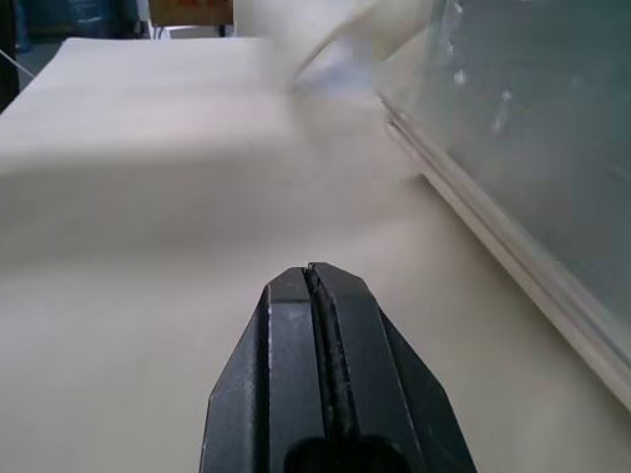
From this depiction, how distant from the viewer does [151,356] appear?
0.595ft

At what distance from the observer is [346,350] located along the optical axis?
0.222ft

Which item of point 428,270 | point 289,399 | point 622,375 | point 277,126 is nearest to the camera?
point 289,399

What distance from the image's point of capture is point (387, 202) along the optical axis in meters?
0.277

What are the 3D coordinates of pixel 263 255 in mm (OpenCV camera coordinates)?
(-25, 9, 234)

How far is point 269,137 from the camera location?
0.344 m

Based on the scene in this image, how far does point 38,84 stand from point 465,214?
400 mm

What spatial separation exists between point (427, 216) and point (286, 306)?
8.00 inches

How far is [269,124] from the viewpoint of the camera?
1.200 ft

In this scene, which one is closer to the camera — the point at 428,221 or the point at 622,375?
the point at 622,375

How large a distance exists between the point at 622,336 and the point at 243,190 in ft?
0.642

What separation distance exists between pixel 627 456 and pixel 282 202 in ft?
0.609

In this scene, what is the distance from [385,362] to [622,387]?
0.396 ft

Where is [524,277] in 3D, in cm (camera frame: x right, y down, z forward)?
(7.9, 1.6, 19.0)

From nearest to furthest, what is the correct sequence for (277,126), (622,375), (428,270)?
(622,375), (428,270), (277,126)

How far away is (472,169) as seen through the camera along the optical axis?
8.92 inches

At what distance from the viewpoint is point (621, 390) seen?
15.1 centimetres

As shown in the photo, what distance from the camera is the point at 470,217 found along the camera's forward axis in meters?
0.226

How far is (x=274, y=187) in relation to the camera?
0.286m

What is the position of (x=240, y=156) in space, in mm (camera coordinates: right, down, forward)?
(-49, -52, 319)

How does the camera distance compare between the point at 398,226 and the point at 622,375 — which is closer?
the point at 622,375

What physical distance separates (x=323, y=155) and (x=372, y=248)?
10.3 cm
